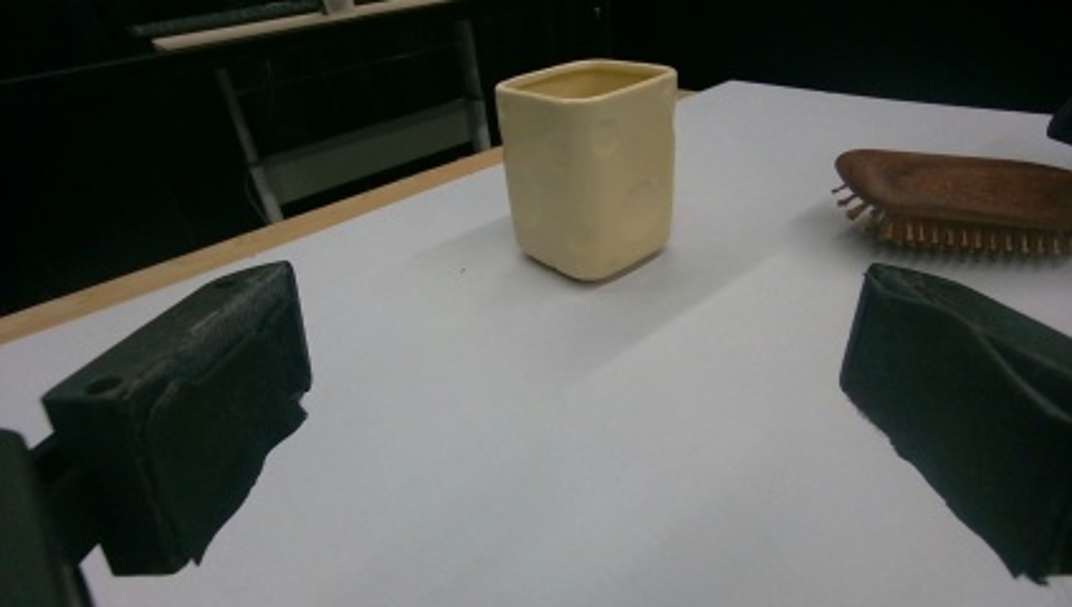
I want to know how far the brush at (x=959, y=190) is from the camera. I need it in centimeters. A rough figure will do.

I'd say 31 cm.

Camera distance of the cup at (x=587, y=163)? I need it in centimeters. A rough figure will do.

Its depth is about 28 cm.

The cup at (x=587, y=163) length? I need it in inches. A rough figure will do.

Roughly 5 in.

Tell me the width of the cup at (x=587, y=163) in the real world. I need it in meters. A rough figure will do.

0.10 m, roughly.

